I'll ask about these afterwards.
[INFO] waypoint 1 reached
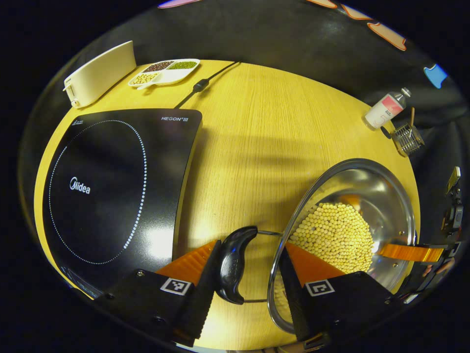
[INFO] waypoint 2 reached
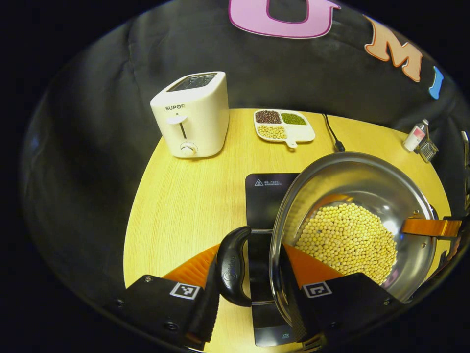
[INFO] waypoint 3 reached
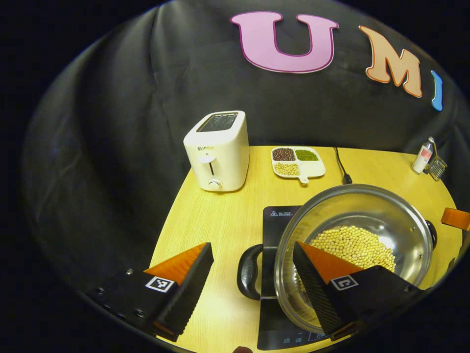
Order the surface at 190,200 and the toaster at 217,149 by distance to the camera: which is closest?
the toaster at 217,149
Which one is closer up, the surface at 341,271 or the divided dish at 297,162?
the surface at 341,271
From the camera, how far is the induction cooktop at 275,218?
roughly 10.3 in
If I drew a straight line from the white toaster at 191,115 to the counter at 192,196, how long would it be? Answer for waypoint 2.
roughly 6.3 in
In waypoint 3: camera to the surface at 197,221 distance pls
roughly 13.2 in
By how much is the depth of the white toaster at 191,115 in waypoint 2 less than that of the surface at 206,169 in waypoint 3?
4.4 in
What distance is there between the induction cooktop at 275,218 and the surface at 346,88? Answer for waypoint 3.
roughly 19.2 in
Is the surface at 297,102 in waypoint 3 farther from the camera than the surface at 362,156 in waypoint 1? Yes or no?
yes
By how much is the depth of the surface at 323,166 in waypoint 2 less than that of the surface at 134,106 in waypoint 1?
3.1 in
